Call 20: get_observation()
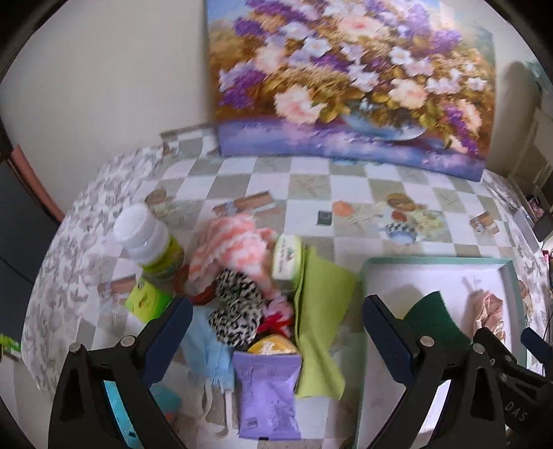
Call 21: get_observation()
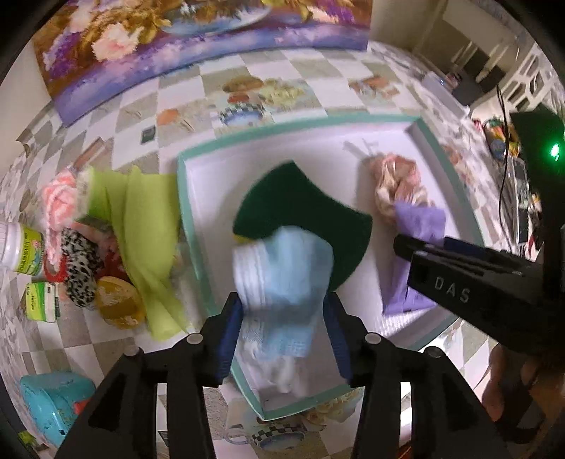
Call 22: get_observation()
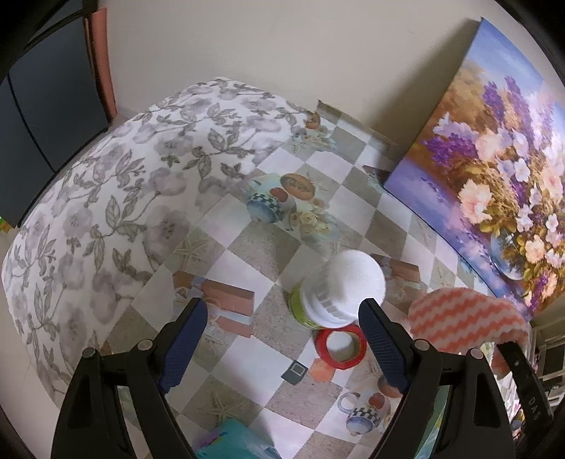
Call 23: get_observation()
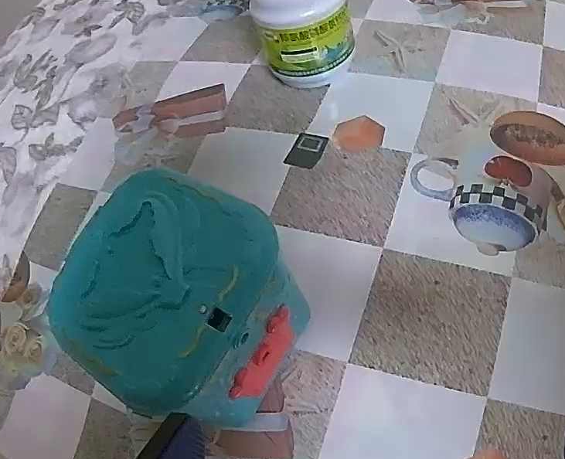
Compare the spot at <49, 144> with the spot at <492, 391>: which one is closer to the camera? That would be the spot at <492, 391>.
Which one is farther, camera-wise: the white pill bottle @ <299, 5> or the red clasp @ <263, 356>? The white pill bottle.
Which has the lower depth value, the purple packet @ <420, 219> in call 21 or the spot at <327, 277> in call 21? The spot at <327, 277> in call 21, by the look of it.
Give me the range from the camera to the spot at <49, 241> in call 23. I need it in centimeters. Approximately 31.2 centimetres.
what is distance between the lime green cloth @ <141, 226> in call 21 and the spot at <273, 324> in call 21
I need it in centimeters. I'd say 14.3 centimetres.
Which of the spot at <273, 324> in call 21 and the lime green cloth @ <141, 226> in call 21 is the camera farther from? It would be the lime green cloth @ <141, 226> in call 21.
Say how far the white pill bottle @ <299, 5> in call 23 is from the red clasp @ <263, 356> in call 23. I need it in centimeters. The distance is about 19.0 centimetres.
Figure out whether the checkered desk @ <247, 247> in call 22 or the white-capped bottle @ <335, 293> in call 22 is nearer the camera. The white-capped bottle is in front.
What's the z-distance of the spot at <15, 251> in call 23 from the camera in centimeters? The spot at <15, 251> in call 23 sits about 31.9 centimetres away.
